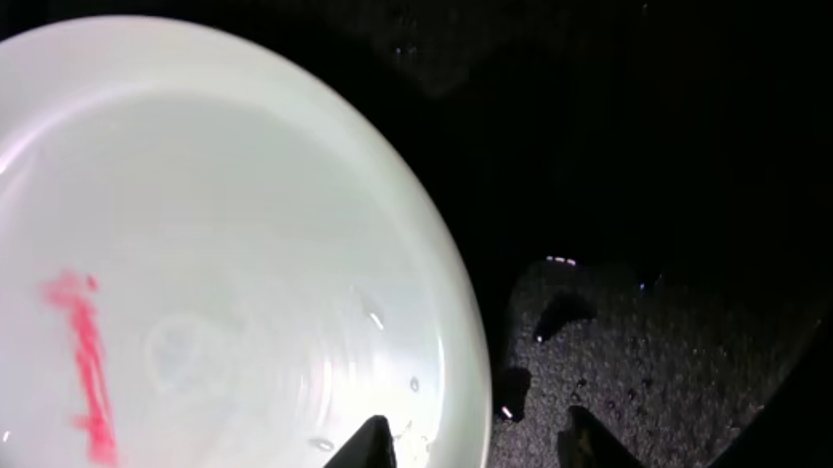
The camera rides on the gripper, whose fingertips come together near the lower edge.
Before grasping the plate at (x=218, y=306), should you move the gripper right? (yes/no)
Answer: No
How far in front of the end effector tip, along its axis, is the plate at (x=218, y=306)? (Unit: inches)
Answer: 2.2 in more.
